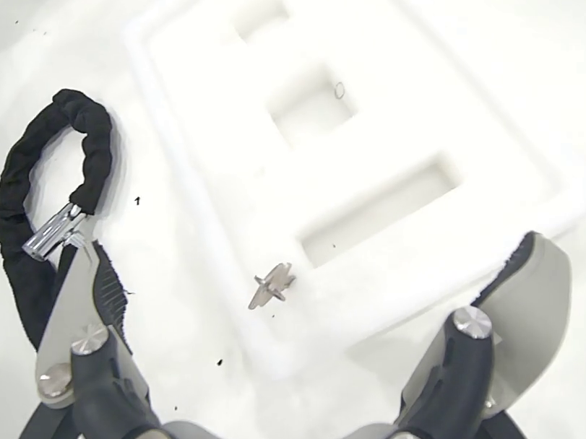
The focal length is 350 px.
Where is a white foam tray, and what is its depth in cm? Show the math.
Location: (330, 133)
Edges: (192, 214), (472, 43)
Size in the image = sqrt((472 - 192)^2 + (214 - 43)^2) = 328 px
Real size: about 21.2 cm
Depth = focal length * real size / size in the image = 350 * 21.2 / 328 = 22.6 cm
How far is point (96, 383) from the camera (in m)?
0.07
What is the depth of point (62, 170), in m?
0.32
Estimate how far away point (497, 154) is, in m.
0.19
